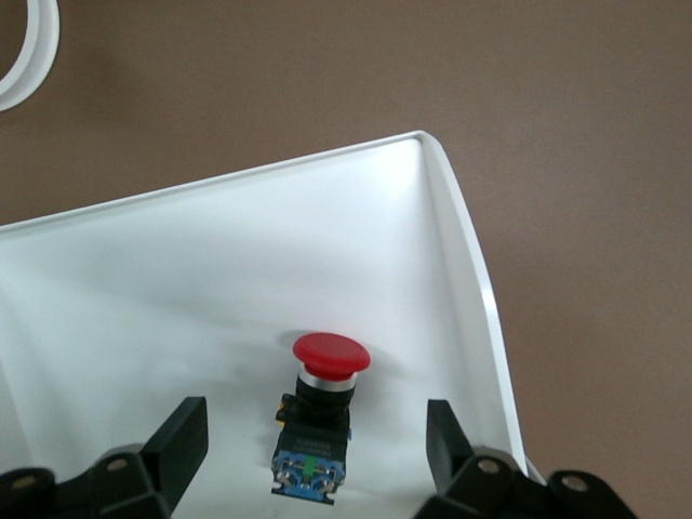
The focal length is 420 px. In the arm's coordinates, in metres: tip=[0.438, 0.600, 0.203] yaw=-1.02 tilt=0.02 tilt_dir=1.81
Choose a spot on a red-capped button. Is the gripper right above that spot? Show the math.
Red-capped button: pixel (330, 356)
Where the gripper would land: (327, 377)
Error right in the image ≈ 0.001 m
Error up in the image ≈ 0.010 m
Image right, in the arm's axes = (cos(yaw), sin(yaw)) = (cos(-1.02), sin(-1.02)) = (0.523, -0.852)
Image up, in the arm's axes = (-sin(yaw), cos(yaw)) = (0.852, 0.523)
Move = error right × image right + error up × image up = 0.001 × (0.523, -0.852) + 0.010 × (0.852, 0.523) = (0.009, 0.004) m
Goal = tip + move = (0.438, 0.600) + (0.009, 0.004) = (0.447, 0.604) m
Distance to move = √(0.009² + 0.004²) = 0.010 m
Lined up (within 0.02 m)? 0.010 < 0.02, so yes
